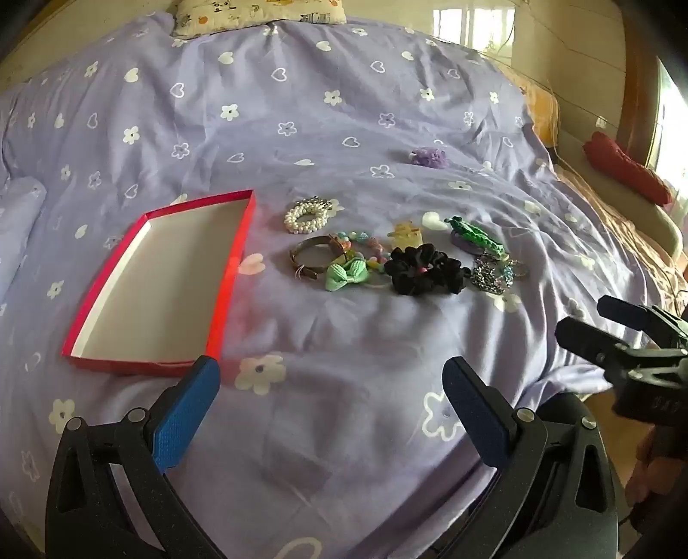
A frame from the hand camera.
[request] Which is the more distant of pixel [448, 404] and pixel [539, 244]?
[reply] Pixel [539, 244].
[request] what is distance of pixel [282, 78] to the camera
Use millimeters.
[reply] 482 millimeters.
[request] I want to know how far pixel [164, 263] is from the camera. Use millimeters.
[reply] 305 millimeters.
